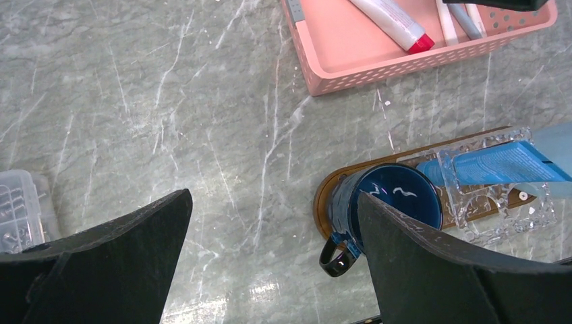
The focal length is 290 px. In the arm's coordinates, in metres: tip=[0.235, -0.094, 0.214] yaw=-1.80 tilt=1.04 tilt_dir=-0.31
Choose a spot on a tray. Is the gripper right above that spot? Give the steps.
Tray: at (350, 57)
Spot straight below the gripper: (257, 202)
Error right in the picture ≈ 0.116 m
Error up in the picture ≈ 0.189 m
Picture right, in the arm's axes = (cos(yaw), sin(yaw)) = (cos(-1.80), sin(-1.80)) = (-0.227, -0.974)
Picture up, in the arm's axes = (-sin(yaw), cos(yaw)) = (0.974, -0.227)
Move = error right × picture right + error up × picture up = 0.116 × (-0.227, -0.974) + 0.189 × (0.974, -0.227) = (0.158, -0.156) m
Goal = tip + move = (0.235, -0.094) + (0.158, -0.156) = (0.393, -0.250) m
Distance to move = √(0.158² + (-0.156)²) = 0.222 m
Lined up (within 0.02 m)? 0.222 ≥ 0.02, so no
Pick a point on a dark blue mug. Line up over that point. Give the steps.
Dark blue mug: at (396, 183)
Spot straight below the gripper: (257, 202)
Error right in the picture ≈ 0.132 m
Error up in the picture ≈ 0.019 m
Picture right, in the arm's axes = (cos(yaw), sin(yaw)) = (cos(-1.80), sin(-1.80)) = (-0.227, -0.974)
Picture up, in the arm's axes = (-sin(yaw), cos(yaw)) = (0.974, -0.227)
Move = error right × picture right + error up × picture up = 0.132 × (-0.227, -0.974) + 0.019 × (0.974, -0.227) = (-0.011, -0.133) m
Goal = tip + move = (0.235, -0.094) + (-0.011, -0.133) = (0.224, -0.227) m
Distance to move = √((-0.011)² + (-0.133)²) = 0.133 m
Lined up before moving (within 0.02 m)? 0.133 ≥ 0.02, so no
